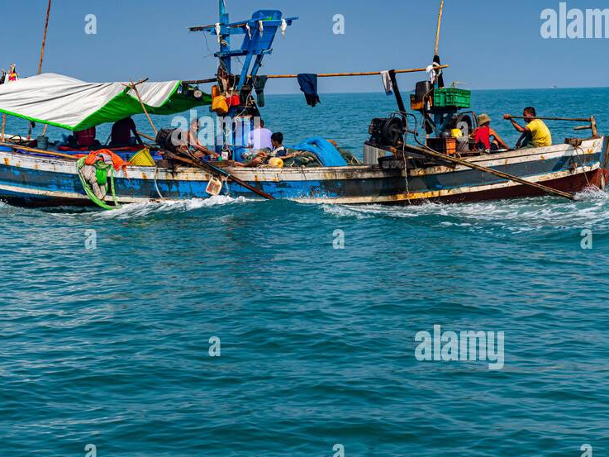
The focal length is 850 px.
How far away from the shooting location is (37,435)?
11253mm

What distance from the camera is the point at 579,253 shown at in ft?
75.2

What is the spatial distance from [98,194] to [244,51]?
7444mm

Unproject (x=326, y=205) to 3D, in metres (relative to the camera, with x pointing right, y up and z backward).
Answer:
(0.72, 0.77, -28.24)

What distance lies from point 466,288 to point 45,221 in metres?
14.7

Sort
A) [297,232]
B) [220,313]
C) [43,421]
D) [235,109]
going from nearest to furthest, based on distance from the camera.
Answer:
1. [43,421]
2. [220,313]
3. [297,232]
4. [235,109]

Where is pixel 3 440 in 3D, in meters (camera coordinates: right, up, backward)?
(-3.97, -2.80, -11.09)

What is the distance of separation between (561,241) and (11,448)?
17.3 m

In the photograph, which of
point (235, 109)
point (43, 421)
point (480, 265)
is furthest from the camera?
point (235, 109)

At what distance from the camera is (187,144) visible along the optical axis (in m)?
28.9

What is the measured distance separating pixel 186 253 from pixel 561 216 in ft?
38.9

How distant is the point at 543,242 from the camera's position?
79.0ft

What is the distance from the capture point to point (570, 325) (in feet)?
54.4

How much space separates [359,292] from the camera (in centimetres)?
1918

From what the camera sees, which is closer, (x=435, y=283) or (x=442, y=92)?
(x=435, y=283)

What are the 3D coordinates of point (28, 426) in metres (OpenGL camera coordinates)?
(-3.78, -2.73, -11.53)

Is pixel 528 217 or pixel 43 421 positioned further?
pixel 528 217

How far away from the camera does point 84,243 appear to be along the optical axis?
80.1 ft

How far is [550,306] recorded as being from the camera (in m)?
17.9

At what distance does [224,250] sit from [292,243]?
210 cm

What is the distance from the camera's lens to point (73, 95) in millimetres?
30169

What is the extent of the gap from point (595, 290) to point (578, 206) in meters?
9.90

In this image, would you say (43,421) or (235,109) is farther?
(235,109)
